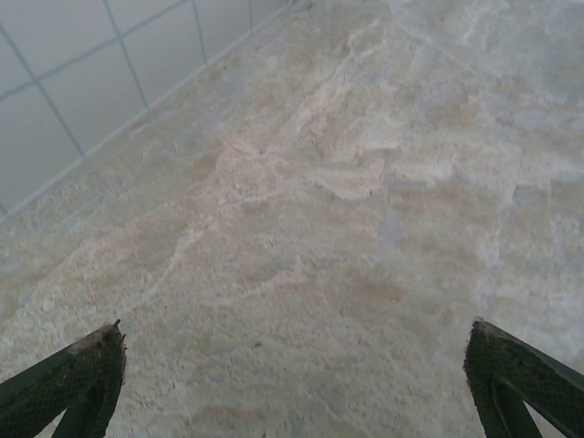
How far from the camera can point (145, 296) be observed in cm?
16.2

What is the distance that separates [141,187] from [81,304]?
0.072m

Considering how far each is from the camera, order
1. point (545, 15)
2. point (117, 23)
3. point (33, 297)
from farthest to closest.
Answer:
point (545, 15) > point (117, 23) > point (33, 297)

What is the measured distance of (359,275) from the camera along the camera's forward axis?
0.549 feet

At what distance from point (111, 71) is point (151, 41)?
0.045 metres

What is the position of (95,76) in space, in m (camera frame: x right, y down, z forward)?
(-0.144, -0.107, 0.261)

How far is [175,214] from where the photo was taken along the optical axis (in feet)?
0.625

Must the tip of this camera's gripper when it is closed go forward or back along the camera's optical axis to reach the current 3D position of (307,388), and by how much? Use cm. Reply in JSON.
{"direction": "forward", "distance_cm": 4.2}

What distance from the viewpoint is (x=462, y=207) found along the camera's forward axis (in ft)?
0.628

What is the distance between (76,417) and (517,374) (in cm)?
9.8

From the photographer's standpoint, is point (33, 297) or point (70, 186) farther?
point (70, 186)

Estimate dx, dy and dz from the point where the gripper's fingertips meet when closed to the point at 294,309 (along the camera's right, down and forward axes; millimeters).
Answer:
(0, 6, 62)

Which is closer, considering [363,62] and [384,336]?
[384,336]

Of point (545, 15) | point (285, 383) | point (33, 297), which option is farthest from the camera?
point (545, 15)

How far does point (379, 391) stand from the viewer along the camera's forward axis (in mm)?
136

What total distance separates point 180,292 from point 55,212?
0.091 m

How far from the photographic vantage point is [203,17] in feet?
1.082

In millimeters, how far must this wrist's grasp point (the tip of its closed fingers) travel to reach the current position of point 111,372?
47

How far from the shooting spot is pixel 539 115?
0.239m

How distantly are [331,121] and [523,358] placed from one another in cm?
19.0

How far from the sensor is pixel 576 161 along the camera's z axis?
21.2 centimetres

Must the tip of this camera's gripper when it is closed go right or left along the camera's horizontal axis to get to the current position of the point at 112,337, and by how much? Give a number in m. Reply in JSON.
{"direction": "left", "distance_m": 0.047}

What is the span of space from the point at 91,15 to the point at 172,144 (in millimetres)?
112

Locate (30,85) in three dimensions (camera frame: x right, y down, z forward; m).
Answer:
(-0.166, -0.086, 0.226)

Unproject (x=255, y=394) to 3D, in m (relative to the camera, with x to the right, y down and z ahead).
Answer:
(-0.014, 0.067, 0.136)

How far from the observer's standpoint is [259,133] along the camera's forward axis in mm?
230
